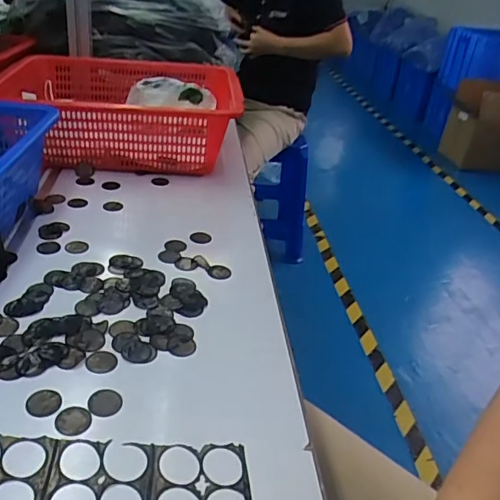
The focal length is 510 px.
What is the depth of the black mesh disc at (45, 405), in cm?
41.6
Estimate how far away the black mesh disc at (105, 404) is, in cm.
42.1
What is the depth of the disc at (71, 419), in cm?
40.3
